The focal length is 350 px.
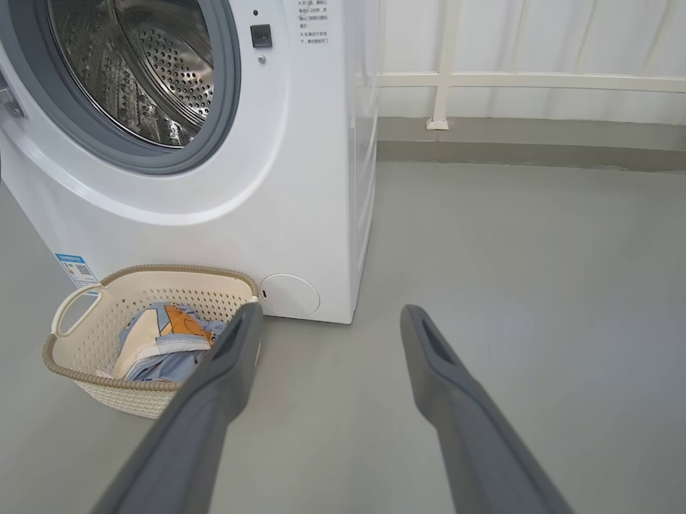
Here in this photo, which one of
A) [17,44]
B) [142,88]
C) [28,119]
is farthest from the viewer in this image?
[142,88]

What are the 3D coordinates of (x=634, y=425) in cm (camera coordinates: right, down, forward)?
(38.6, 22.3, 48.5)

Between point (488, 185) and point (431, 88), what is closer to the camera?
point (488, 185)

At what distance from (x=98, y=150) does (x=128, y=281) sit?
21.2 cm

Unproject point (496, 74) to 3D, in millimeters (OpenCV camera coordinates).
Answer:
(446, -532, 1058)

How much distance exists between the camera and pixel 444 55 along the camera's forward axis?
1.031m

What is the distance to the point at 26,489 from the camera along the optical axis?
0.425 metres

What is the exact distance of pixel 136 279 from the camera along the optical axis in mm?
574

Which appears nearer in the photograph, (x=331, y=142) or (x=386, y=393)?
(x=331, y=142)

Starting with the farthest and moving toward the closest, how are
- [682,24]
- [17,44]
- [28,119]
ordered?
1. [682,24]
2. [28,119]
3. [17,44]

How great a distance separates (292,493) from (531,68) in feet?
4.019

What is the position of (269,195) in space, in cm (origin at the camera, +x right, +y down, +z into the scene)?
(-9.8, -8.0, 46.3)

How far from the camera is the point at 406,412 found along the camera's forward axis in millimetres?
502

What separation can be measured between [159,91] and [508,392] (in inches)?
29.29

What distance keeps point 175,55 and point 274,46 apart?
386 millimetres

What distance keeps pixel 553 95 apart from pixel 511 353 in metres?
0.984

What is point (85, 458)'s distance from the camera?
45.7 cm

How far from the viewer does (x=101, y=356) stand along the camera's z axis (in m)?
0.532

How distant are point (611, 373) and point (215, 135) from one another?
0.654 meters

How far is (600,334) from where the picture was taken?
1.978 ft

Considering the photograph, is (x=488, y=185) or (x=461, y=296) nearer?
(x=461, y=296)

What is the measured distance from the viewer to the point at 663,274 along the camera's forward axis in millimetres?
710

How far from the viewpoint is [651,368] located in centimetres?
54.9
